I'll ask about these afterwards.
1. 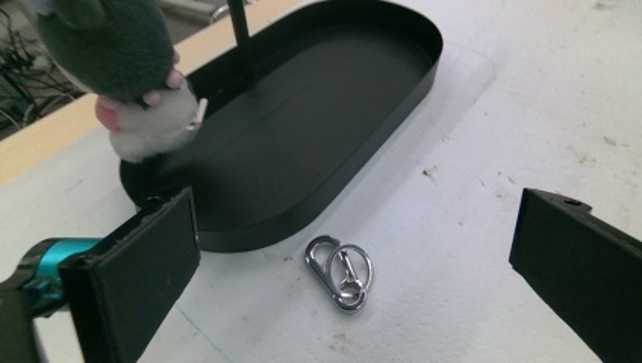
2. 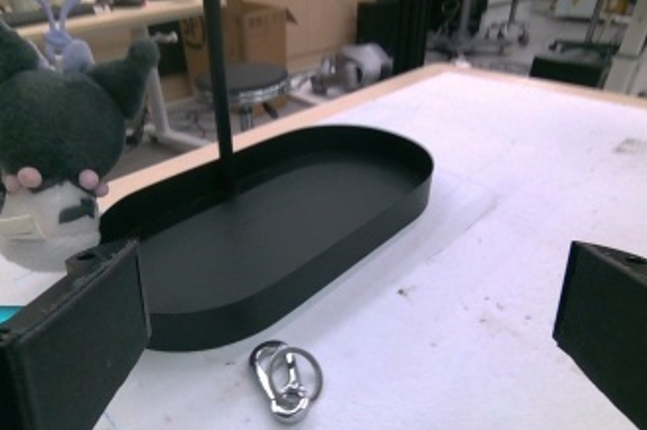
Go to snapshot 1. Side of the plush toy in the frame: left.
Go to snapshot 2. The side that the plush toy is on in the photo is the left.
